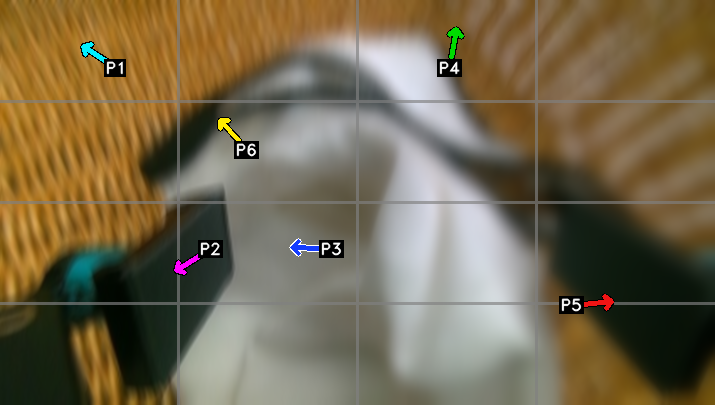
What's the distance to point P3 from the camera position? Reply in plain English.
Somewhere near 161 millimetres.
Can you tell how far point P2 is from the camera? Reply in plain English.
74 millimetres, roughly.
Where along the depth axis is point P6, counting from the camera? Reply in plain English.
About 180 millimetres from the camera.
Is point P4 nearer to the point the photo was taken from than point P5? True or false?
False.
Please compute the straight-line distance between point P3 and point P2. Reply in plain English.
roughly 88 millimetres
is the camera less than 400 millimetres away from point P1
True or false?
True.
